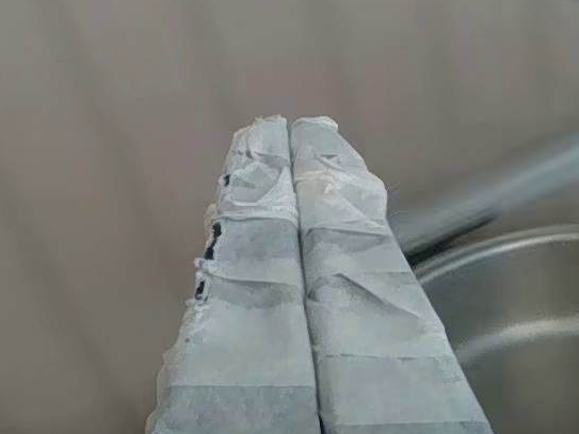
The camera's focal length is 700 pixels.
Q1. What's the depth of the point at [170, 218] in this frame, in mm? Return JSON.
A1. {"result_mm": 460}

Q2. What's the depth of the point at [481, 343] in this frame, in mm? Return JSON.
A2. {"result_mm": 495}

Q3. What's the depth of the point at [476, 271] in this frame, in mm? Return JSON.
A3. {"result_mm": 487}

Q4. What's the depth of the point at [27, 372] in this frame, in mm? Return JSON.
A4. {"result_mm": 473}

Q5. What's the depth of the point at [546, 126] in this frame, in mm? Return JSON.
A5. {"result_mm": 552}

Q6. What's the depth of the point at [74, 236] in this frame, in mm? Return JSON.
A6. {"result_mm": 439}

